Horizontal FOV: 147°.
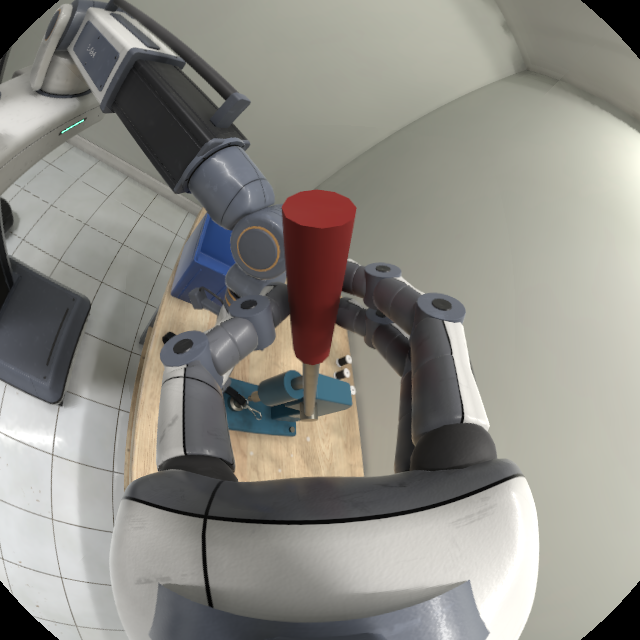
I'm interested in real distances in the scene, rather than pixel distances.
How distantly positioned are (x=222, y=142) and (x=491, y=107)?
1.548 metres

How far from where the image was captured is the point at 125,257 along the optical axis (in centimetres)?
111.3

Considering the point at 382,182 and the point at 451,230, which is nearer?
the point at 451,230

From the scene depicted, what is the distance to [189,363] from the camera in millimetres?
74

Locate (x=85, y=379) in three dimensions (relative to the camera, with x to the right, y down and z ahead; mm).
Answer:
(-1064, 270, 748)

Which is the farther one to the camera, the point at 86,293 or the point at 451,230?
the point at 86,293

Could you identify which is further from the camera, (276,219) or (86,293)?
(86,293)

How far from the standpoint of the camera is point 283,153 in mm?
1359

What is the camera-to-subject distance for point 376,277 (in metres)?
0.097

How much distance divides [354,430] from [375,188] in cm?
112.2

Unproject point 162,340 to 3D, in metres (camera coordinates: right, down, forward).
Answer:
(-0.272, 0.035, 0.369)

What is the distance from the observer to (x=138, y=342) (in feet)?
3.422

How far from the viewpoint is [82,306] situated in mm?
687

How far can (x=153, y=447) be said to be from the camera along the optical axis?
288 mm

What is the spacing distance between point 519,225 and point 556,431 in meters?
0.616

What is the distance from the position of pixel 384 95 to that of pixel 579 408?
1.717 m

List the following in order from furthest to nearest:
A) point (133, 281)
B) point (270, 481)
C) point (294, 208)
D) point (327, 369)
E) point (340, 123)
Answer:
point (340, 123), point (133, 281), point (327, 369), point (294, 208), point (270, 481)

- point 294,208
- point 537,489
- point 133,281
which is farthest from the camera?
point 133,281

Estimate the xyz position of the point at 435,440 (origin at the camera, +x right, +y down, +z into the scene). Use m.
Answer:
(0.022, 0.023, 0.040)

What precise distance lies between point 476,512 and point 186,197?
2052mm

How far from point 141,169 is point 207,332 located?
79.06 inches

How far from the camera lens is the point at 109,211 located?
1.071 metres

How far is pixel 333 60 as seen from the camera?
2.746 ft
